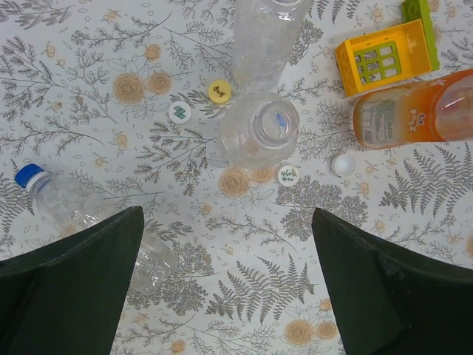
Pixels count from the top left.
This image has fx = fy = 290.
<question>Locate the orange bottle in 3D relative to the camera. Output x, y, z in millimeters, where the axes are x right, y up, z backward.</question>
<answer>(165, 59, -246)</answer>
